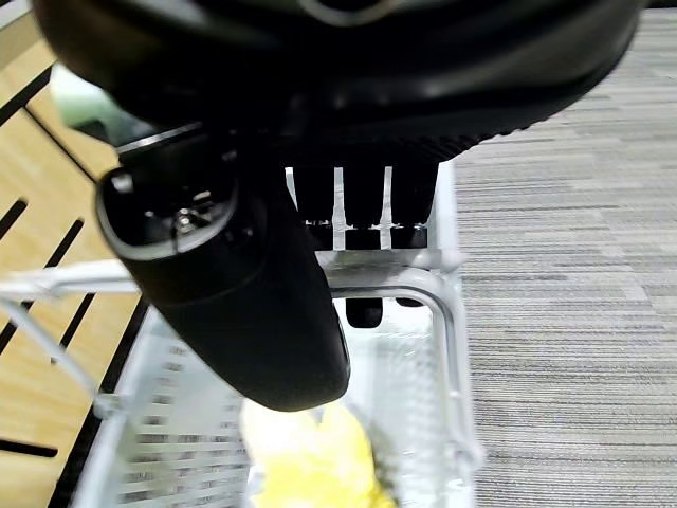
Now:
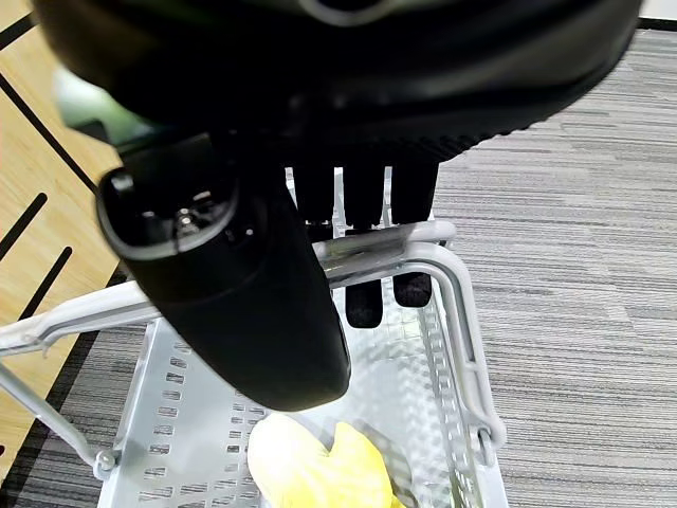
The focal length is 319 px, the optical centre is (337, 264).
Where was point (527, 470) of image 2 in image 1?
[554, 452]
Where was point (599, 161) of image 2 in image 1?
[604, 144]
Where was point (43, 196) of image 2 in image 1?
[76, 221]
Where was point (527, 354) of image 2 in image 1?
[546, 339]
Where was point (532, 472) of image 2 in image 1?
[559, 454]
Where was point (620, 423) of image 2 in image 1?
[645, 402]
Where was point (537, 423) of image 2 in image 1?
[561, 406]
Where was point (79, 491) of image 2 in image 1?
hidden
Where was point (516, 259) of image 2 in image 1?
[528, 248]
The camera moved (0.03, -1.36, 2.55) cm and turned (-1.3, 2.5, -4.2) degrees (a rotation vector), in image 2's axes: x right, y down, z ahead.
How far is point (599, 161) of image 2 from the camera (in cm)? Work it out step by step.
Match in image 1: (604, 144)
Lens distortion: small
Corrected for the turn = (604, 144) rotated by (1.3, -2.5, 4.2) degrees = (591, 159)
Shift in x = 591 - 599 = -8 px, too small to triangulate
Depth by eye ≈ 96.9 cm
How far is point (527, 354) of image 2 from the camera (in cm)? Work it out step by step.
Match in image 1: (546, 339)
Lens distortion: small
Corrected for the turn = (546, 339) rotated by (1.3, -2.5, 4.2) degrees = (520, 344)
Shift in y = 344 - 354 = -10 px
Pixels from centre = 344 - 264 = 80 px
Depth = (focal length * move down - pixels from centre * move ahead) / shift = (319 * (-1.36) - 80 * 2.55) / (-10) = (-433.84 - 204) / (-10) = -637.84 / (-10) = 63.8 cm
